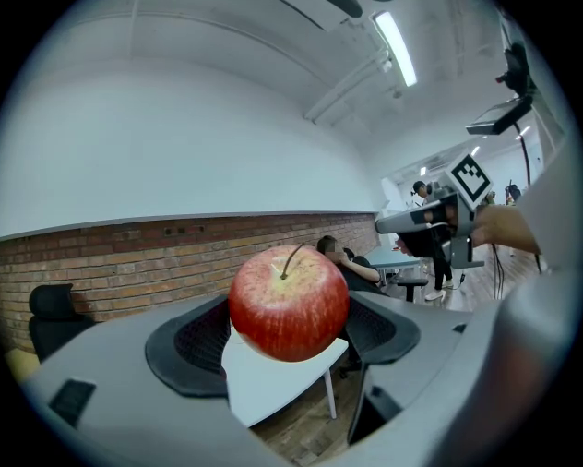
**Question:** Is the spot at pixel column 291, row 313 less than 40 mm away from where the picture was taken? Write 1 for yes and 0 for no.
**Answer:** 0

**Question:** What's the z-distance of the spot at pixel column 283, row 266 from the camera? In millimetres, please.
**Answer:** Approx. 75 mm.

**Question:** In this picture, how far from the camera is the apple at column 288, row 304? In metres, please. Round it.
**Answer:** Approx. 0.06 m.

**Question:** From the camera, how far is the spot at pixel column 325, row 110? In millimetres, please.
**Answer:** Approx. 1472 mm.

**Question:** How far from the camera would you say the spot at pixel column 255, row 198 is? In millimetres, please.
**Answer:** Approx. 846 mm.

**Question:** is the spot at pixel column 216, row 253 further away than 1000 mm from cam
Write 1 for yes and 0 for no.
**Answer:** 0

